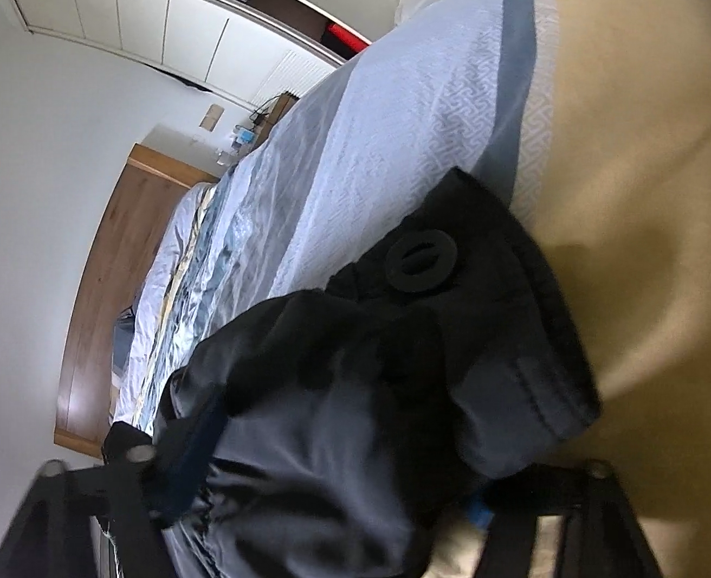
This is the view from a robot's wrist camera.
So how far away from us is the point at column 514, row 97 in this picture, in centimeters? Roughly 12.2 cm
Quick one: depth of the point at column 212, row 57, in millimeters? Roughly 1243 mm
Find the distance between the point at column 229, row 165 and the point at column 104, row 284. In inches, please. Roughly 36.5 in
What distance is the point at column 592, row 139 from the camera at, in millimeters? Roughly 85 mm
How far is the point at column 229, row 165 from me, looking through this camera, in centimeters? Roughly 156.6 cm
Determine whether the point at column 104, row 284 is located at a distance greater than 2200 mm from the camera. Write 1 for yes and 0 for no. 0
